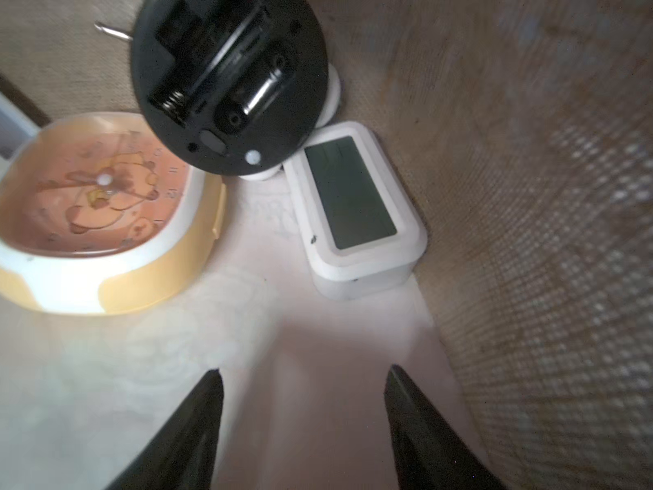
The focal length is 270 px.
### you're the gripper. is the dial clock at 96,212 less than 24 centimetres from your fingertips? (Y/N)
Y

### How should I move — left/right, up/down — so the gripper aims at the digital clock at 353,207?
2.8 centimetres to the right / 4.0 centimetres up

### How far forward until the jaws are level with the digital clock at 353,207?
about 6.7 centimetres

